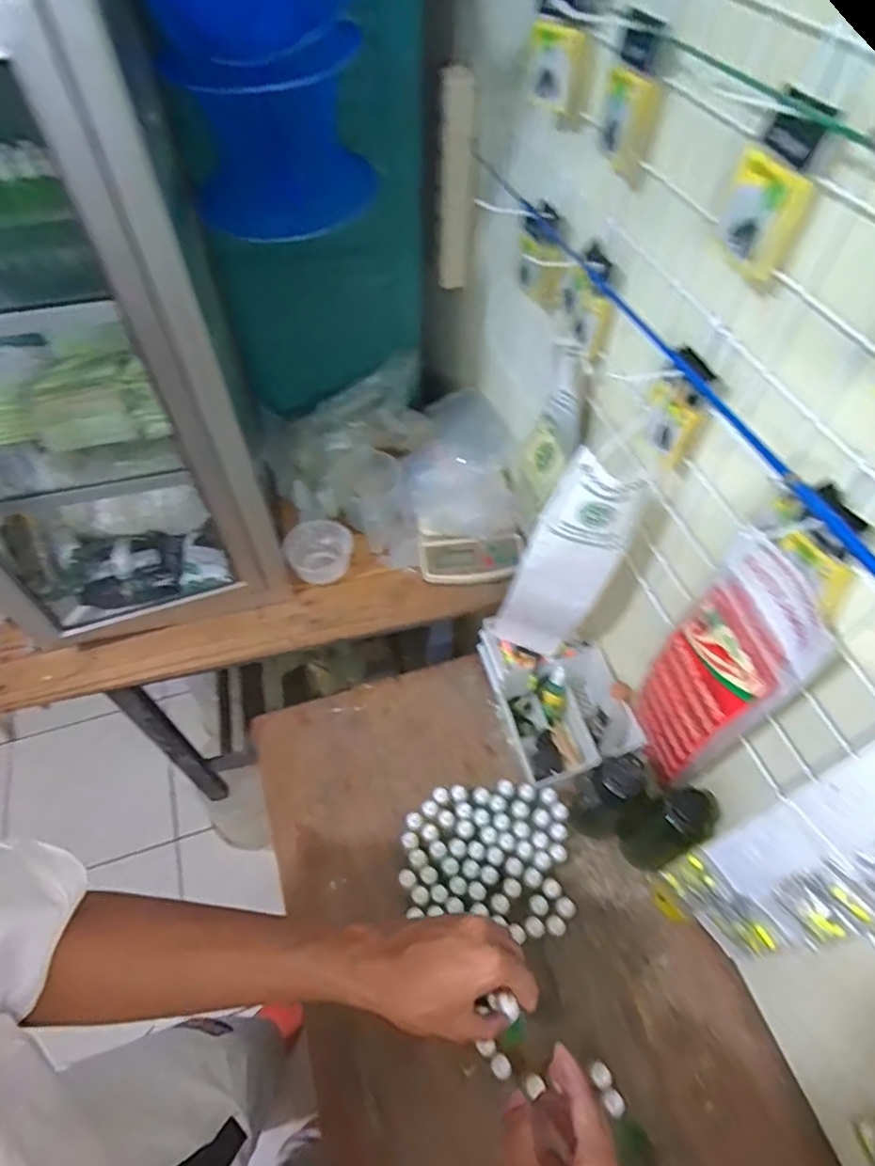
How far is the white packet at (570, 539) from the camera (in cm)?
70.3
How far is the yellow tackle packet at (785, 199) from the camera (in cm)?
40.1
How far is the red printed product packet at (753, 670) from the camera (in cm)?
59.3
